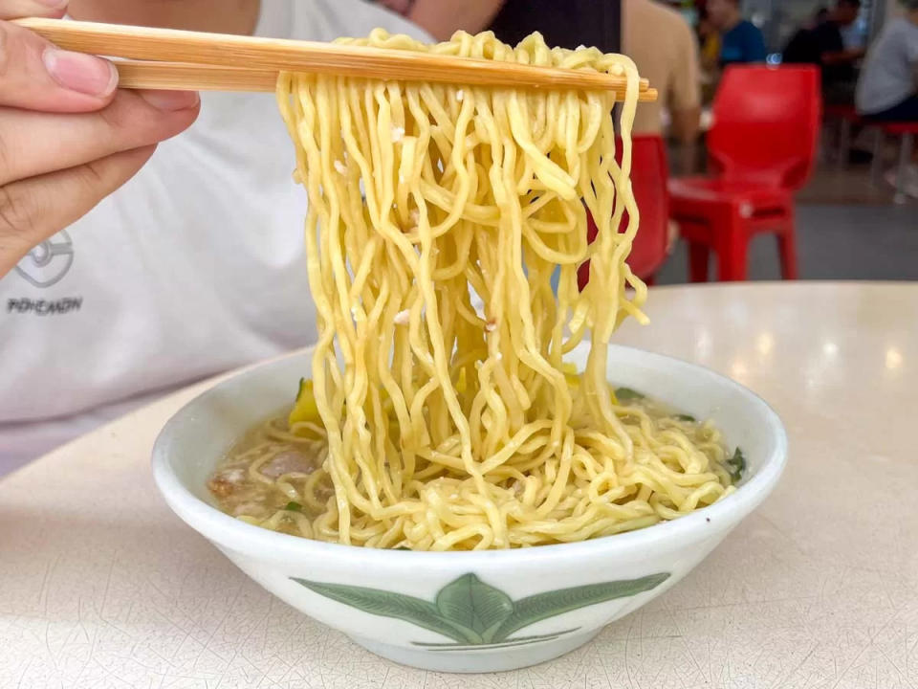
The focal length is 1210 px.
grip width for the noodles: 10.6 cm.
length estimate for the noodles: 16.4 cm.
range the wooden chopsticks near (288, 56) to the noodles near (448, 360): 12.6 cm.
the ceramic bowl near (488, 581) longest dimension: 15.8 cm.
